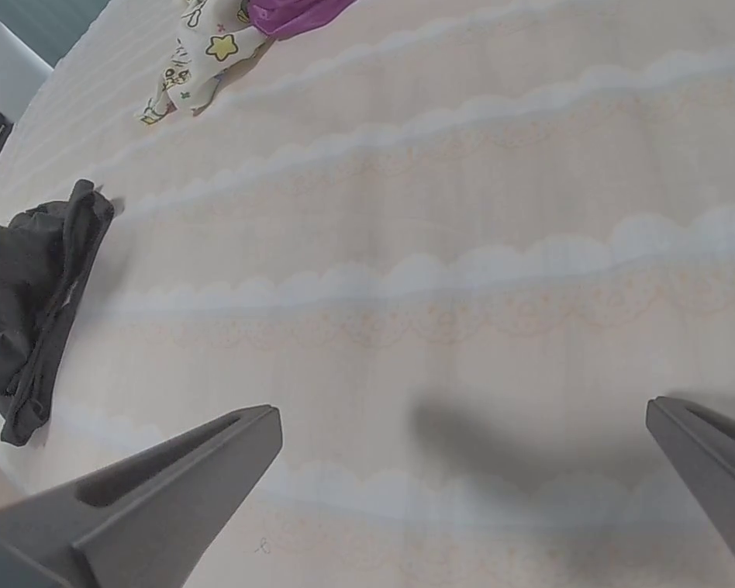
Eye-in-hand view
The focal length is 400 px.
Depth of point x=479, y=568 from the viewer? It's about 11.1 cm away.
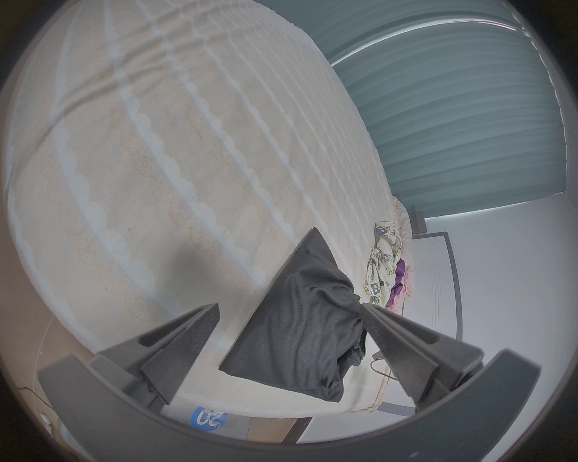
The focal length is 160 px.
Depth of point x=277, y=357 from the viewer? It's about 15.5 cm away.
